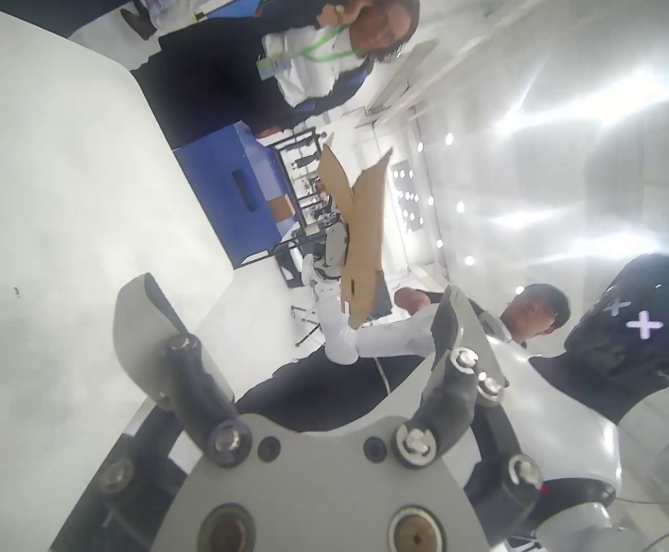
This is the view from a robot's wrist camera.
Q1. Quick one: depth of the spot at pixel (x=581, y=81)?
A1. Depth: 2.79 m.

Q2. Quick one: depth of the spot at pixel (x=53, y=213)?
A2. Depth: 0.31 m.

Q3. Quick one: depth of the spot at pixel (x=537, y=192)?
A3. Depth: 4.03 m.

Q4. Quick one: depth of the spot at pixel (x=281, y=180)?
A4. Depth: 1.37 m.

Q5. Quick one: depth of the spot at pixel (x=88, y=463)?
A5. Depth: 0.26 m.

